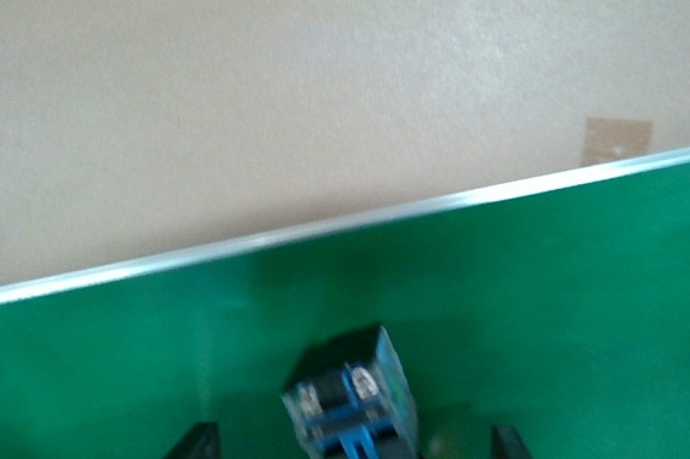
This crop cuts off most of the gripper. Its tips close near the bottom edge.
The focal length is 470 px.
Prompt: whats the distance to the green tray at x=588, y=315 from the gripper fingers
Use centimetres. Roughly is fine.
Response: about 9 cm

